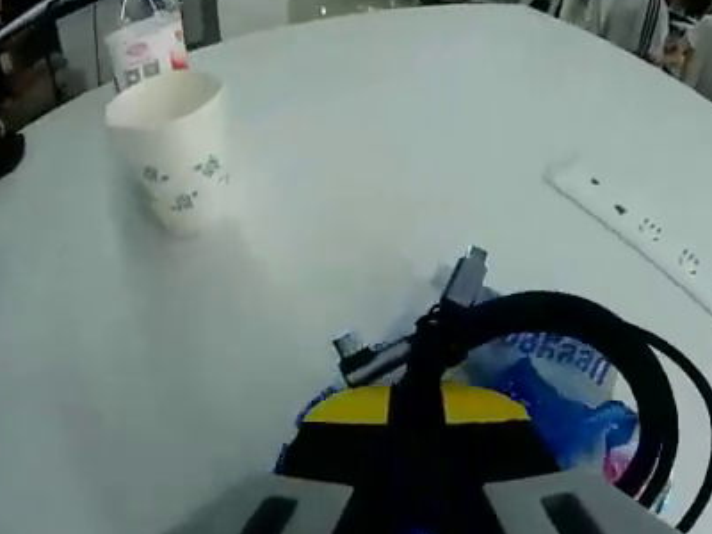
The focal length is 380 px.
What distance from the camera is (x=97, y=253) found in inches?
8.35

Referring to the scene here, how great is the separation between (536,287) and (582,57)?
1.711ft

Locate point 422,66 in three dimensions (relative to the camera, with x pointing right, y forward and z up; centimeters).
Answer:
(7.2, 38.4, 23.1)

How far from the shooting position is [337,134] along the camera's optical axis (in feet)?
0.954

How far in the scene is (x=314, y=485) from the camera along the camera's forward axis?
0.233 feet

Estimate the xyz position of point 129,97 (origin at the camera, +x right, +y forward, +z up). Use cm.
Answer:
(-13.8, 17.5, 9.2)

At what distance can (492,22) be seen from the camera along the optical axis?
54.4 centimetres

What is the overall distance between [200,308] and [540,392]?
16.8cm

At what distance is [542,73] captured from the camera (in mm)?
397

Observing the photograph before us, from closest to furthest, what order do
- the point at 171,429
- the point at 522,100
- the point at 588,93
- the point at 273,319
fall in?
the point at 171,429 < the point at 273,319 < the point at 522,100 < the point at 588,93

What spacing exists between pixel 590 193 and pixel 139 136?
305mm

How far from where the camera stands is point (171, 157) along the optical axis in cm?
16.7

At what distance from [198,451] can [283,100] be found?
30.2cm

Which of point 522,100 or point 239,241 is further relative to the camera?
point 522,100

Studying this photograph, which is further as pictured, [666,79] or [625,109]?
[666,79]

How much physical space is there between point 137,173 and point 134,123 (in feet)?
0.102

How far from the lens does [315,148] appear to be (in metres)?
0.278

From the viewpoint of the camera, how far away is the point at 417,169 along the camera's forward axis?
262 mm

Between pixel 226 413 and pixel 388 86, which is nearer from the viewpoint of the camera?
pixel 226 413

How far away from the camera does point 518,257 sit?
21.0cm

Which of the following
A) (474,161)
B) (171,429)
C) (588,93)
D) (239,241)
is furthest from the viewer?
(588,93)

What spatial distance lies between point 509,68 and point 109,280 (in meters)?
0.478

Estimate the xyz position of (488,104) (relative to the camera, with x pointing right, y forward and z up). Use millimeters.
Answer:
(129, 330, 161)
